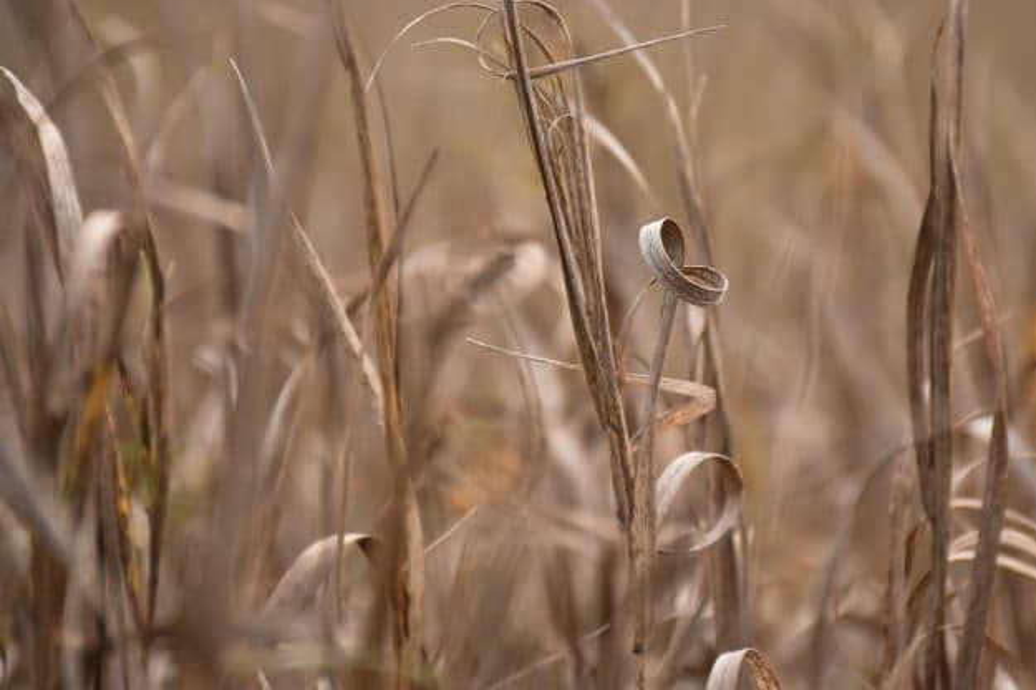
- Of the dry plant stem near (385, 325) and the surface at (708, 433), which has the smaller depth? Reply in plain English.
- I'd say the dry plant stem near (385, 325).
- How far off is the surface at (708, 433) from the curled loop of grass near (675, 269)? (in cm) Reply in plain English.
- Looks like 15.0 cm.
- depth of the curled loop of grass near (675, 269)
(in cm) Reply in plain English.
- Around 63.3 cm.
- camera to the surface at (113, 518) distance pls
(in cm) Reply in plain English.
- 67.6 cm, roughly.
